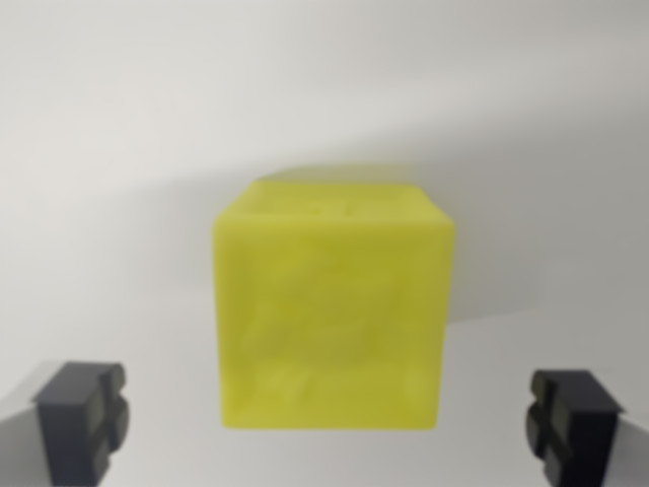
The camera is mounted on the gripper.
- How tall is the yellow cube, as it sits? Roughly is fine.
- It stands 2 in high.
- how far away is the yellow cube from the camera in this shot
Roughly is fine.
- The depth is 5 in.
